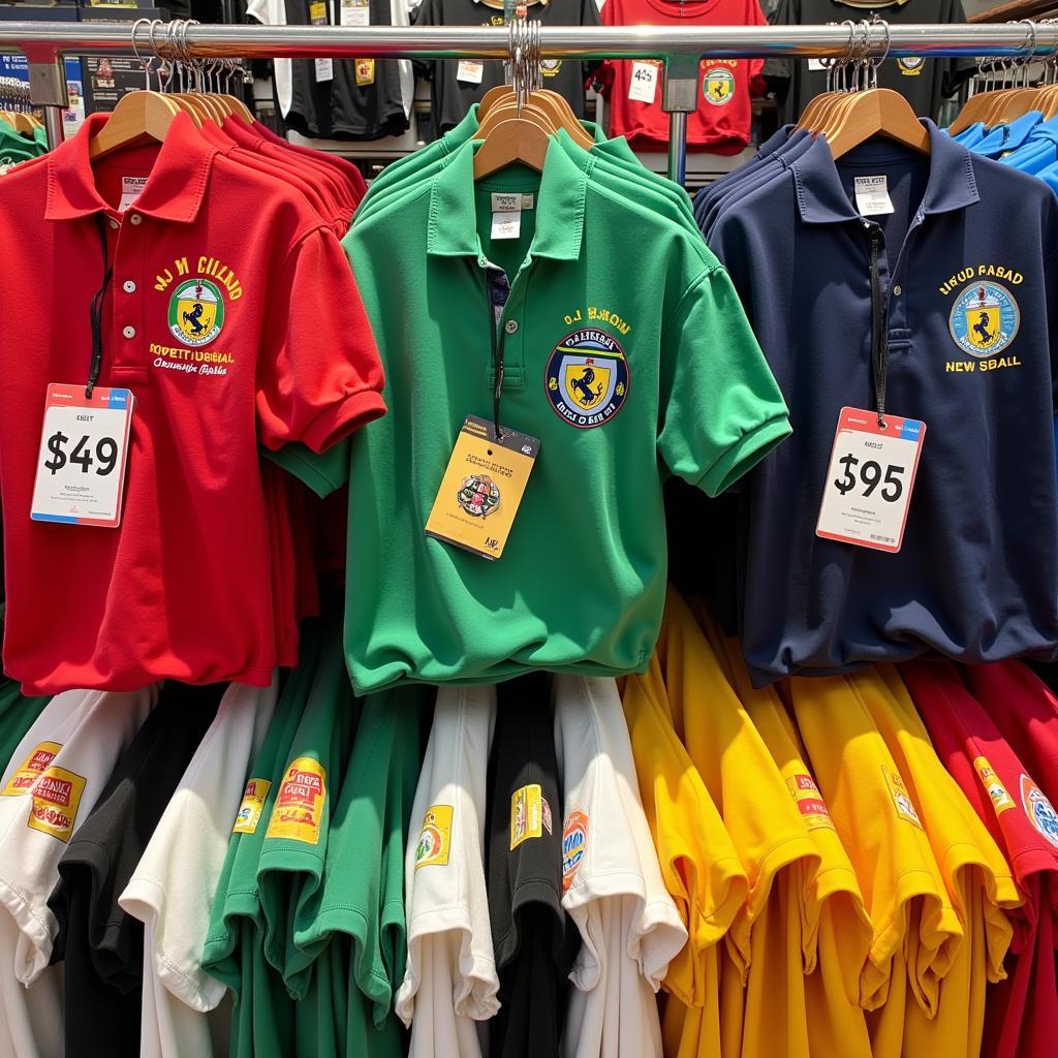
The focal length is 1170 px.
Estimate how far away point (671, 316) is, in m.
1.03
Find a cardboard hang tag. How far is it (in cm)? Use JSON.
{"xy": [483, 488], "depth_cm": 104.5}
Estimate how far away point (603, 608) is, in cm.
104.3
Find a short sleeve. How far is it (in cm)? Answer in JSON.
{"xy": [715, 389], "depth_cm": 99.6}
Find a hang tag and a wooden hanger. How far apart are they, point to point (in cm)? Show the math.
Hang tag: pixel (870, 479), depth ≈ 107.3 cm
Wooden hanger: pixel (878, 122), depth ≈ 110.1 cm
Difference across the image ≈ 33.8 cm
Depth difference = 110.1 - 107.3 = 2.8 cm
Distance = √(difference across the image² + depth difference²) = √(33.8² + 2.8²) = 33.9 cm
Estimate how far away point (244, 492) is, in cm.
101.9
